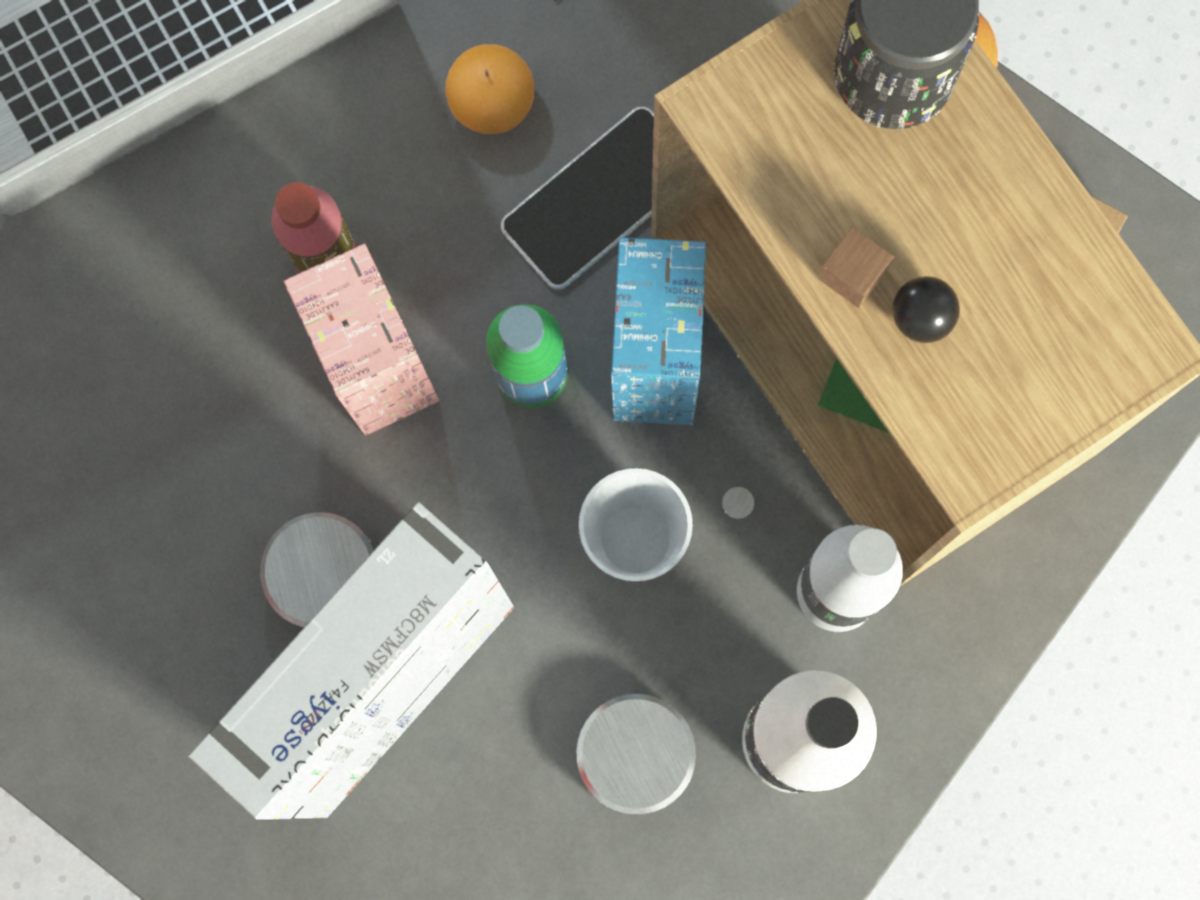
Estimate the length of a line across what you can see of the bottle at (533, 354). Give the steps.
Actual size ≈ 5.1 cm
Endpoints: (491, 363), (563, 348)
Size in the image = √((563 − 491)² + (363 − 348)²) = 74 px
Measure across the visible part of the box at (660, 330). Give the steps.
Actual size ≈ 5.8 cm
Endpoints: (614, 328), (701, 333)
Size in the image = √((701 − 614)² + (333 − 328)²) = 87 px
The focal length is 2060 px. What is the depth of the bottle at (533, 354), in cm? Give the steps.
Depth = focal length × actual size / size in the image = 2060 × 5.1 / 74 = 142.0 cm
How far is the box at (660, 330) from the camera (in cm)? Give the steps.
Depth = focal length × actual size / size in the image = 2060 × 5.8 / 87 = 137.3 cm
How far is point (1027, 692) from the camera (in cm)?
230.0
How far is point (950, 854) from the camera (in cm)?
227.1
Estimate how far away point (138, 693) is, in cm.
151.4
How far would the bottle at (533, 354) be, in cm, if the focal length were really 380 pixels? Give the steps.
Depth = focal length × actual size / size in the image = 380 × 5.1 / 74 = 26.2 cm
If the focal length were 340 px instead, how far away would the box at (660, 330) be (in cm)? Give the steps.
Depth = focal length × actual size / size in the image = 340 × 5.8 / 87 = 22.7 cm
